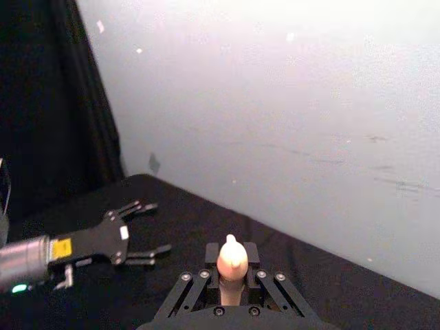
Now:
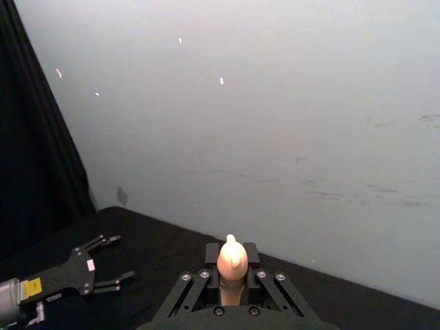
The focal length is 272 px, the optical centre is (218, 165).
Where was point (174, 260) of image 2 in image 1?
[208, 237]
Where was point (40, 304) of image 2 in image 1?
[69, 267]
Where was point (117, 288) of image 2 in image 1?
[152, 262]
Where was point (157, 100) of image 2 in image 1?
[206, 57]
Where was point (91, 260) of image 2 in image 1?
[124, 227]
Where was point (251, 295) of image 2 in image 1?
on the gripper
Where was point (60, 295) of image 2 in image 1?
[90, 260]
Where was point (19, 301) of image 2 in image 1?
[47, 261]
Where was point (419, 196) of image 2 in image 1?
out of view
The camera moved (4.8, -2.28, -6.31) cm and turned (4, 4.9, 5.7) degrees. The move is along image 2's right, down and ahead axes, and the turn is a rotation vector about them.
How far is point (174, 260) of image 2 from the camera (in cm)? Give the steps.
Match in image 1: (208, 237)
Lens distortion: small
Corrected for the turn = (208, 237) rotated by (-4, -4.9, -5.7) degrees = (193, 260)
Parallax in x = 193 − 174 = 19 px
Pixels from centre = 193 − 218 = -25 px
Depth = (focal length × move right − pixels from centre × move ahead) / parallax = (272 × 4.8 − (-25) × (-6.31)) / 19 = (1305.6 − 157.75) / 19 = 1147.85 / 19 = 60.4 cm
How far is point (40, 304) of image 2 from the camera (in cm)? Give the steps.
Match in image 1: (69, 267)
Lens distortion: small
Corrected for the turn = (69, 267) rotated by (-4, -4.9, -5.7) degrees = (45, 312)
Parallax in y = 312 − 304 = 8 px, too small to triangulate
Depth by eye ≈ 36.8 cm
